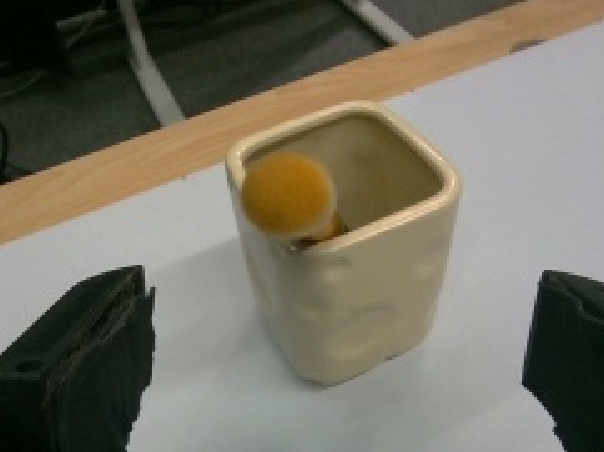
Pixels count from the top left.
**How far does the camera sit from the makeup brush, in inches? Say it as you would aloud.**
Six inches.

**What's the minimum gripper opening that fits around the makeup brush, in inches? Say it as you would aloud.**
One inch.

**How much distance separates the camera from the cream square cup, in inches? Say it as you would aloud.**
Eight inches.

